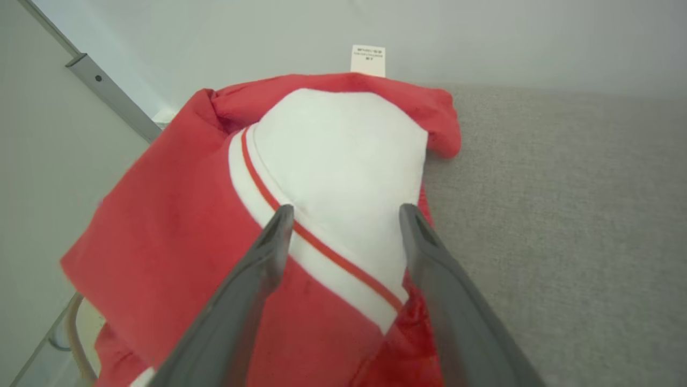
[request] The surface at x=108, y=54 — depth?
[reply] Maybe 53 cm.
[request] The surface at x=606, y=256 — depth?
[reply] Maybe 12 cm.
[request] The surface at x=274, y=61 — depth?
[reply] Maybe 43 cm.
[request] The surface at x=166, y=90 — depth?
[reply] Maybe 57 cm.
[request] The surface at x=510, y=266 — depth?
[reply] Maybe 13 cm.
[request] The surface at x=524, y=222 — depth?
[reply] Maybe 14 cm.
